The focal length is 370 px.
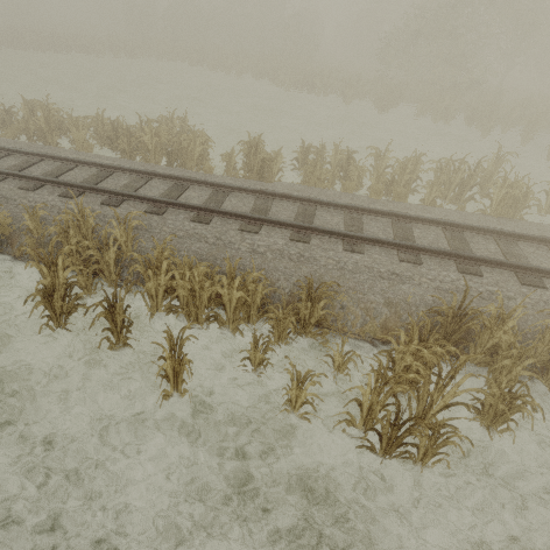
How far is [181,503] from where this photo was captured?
5.14 meters

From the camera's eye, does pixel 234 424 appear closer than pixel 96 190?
Yes

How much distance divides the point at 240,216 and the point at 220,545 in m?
6.38

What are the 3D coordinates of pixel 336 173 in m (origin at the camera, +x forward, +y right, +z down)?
(12.73, 2.04, -3.54)

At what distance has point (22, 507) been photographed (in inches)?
188

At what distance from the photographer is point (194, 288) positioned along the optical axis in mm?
6659

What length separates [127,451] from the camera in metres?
5.54

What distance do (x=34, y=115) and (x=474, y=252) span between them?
16765 millimetres

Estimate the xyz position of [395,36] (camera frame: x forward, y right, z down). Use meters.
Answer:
(25.43, 8.29, -16.63)

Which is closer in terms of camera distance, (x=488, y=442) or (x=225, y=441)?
(x=225, y=441)

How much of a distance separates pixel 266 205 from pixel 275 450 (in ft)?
19.7

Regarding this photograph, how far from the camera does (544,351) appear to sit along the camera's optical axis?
7.13 meters

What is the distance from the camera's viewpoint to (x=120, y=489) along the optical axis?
5.14 meters

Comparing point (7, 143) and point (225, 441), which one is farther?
point (7, 143)

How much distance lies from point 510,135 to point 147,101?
21.9 meters

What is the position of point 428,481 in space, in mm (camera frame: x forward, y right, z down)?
(5905, 2165, 2939)

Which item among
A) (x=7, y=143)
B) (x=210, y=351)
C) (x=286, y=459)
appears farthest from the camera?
(x=7, y=143)

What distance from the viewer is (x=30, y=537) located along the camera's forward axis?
4.57 m

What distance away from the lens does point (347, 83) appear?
24.6 m

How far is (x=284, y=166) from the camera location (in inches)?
614

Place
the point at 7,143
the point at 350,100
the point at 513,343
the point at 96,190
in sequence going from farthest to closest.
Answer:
the point at 350,100, the point at 7,143, the point at 96,190, the point at 513,343

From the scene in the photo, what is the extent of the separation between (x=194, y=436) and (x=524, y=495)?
4.81 meters
